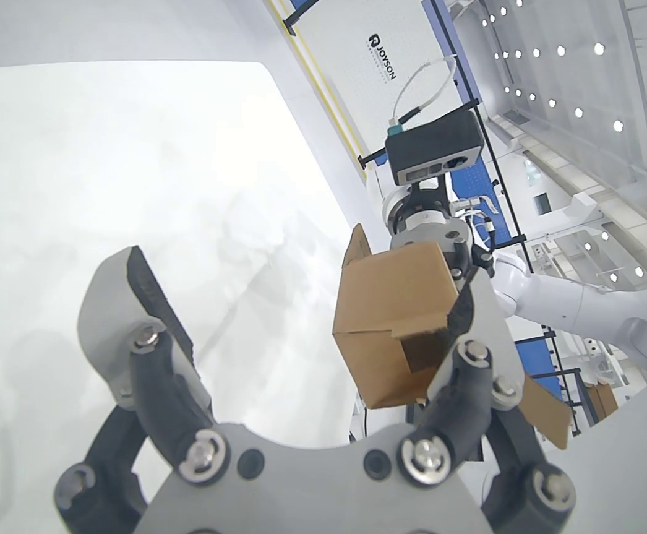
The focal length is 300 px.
Q: What's the distance from my viewpoint to the carton at pixel (x=396, y=319) (m)? No need to be exact. Tell me briefly.
A: 0.2 m, roughly.
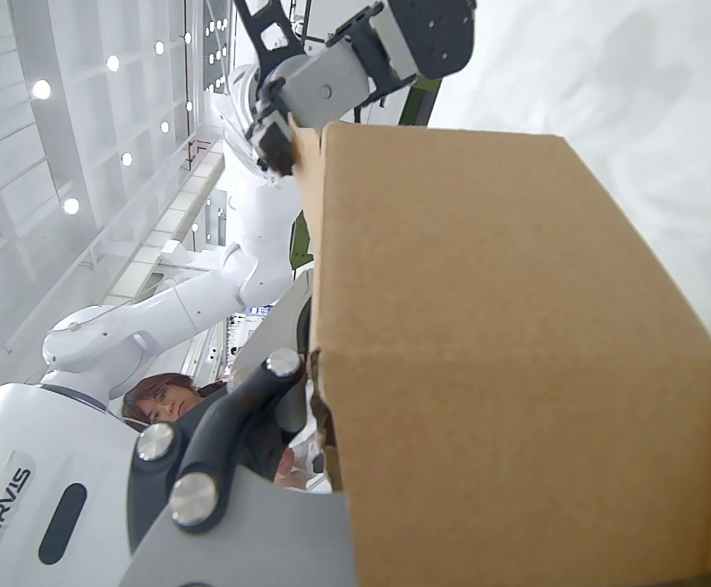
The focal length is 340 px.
Q: What's the distance from my viewpoint to the surface at (x=452, y=142) (m)? No need to be exact. Tell me briefly.
A: 0.1 m, roughly.
